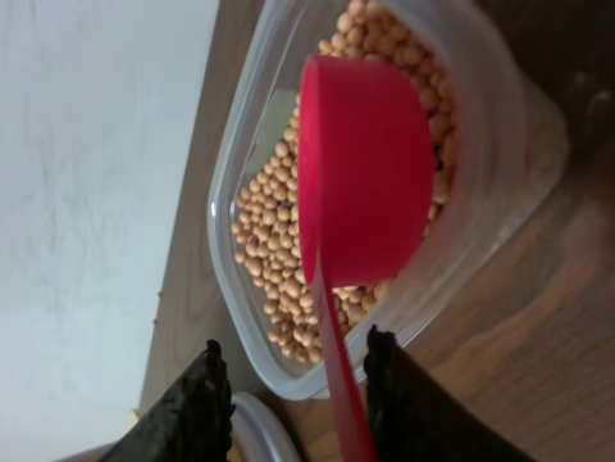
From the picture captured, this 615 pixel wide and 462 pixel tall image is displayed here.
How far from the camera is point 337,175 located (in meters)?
0.10

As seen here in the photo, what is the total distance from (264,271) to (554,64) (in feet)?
0.47

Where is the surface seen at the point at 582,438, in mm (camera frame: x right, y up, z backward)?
(94, -71, -147)

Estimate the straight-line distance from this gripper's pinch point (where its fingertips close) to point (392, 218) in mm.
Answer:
48

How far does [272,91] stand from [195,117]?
27.2 centimetres

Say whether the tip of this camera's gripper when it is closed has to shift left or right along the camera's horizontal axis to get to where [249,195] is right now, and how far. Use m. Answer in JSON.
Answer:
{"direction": "left", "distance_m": 0.023}

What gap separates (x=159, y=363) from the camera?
2.216 feet

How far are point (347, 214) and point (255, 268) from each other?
0.361 feet

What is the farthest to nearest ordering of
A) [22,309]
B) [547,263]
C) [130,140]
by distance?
[22,309] → [130,140] → [547,263]

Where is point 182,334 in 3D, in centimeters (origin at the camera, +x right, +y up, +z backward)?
(-16.5, -13.6, -53.9)

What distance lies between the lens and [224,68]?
0.35 meters

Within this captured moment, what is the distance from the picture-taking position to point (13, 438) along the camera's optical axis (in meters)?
0.76

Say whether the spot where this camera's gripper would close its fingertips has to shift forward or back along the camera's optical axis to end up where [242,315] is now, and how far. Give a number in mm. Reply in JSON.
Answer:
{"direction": "forward", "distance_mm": 106}

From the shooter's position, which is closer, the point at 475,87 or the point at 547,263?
the point at 475,87

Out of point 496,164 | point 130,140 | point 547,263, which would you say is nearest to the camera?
point 496,164

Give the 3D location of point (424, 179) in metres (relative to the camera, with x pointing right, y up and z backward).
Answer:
(0.030, 0.013, -0.108)

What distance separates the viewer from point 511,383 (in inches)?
6.53

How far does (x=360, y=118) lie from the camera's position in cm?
10.5

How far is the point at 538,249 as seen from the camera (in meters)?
0.15

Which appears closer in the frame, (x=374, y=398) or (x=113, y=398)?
(x=374, y=398)

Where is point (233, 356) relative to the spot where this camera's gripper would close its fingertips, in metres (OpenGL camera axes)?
(-0.066, -0.087, -0.308)

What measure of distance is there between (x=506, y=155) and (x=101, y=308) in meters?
0.61

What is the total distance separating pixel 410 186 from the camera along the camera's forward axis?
0.351 feet

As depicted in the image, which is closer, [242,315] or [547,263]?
[547,263]

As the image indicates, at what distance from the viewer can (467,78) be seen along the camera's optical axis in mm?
94

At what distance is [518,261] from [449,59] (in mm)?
93
